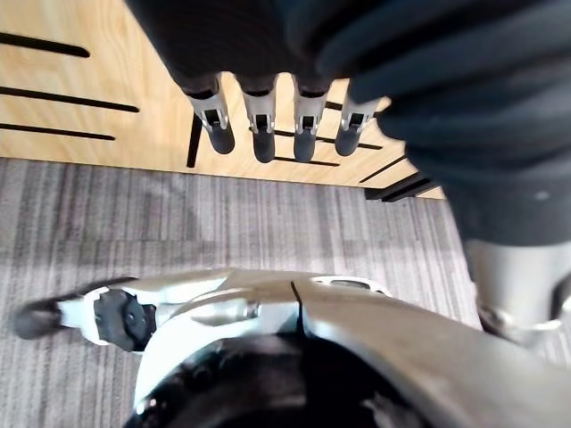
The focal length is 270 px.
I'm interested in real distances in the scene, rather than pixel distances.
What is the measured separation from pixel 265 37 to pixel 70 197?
0.788 m

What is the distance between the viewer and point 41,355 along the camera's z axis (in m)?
0.567

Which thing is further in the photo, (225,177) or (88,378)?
(225,177)

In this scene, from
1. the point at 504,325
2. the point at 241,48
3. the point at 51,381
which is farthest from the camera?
the point at 51,381

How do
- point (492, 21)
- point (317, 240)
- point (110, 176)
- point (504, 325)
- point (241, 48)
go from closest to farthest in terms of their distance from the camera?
1. point (492, 21)
2. point (241, 48)
3. point (504, 325)
4. point (110, 176)
5. point (317, 240)

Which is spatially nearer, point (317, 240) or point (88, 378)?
point (88, 378)

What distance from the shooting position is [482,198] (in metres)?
0.070

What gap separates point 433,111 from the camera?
0.061 metres

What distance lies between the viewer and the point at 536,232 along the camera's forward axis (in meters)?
0.070

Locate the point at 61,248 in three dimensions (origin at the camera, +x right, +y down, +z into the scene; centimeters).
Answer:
(-53.6, 6.1, 62.3)

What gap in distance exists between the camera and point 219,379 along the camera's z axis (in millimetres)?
91

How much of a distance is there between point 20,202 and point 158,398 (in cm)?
78.7

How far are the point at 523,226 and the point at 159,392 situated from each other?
0.121 meters

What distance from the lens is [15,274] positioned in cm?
58.8

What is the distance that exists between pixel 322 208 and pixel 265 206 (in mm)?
191

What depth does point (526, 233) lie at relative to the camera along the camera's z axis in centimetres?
7.1

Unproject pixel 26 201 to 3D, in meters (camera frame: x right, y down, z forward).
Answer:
(-0.614, -0.046, 0.617)

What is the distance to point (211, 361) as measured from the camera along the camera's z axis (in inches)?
3.80

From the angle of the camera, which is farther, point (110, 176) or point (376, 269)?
point (376, 269)

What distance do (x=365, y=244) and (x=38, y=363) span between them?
88.2cm

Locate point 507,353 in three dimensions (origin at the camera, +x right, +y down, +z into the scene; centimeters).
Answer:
(6.5, 4.0, 8.1)

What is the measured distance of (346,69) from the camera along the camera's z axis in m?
0.062

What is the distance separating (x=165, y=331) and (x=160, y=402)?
31 mm
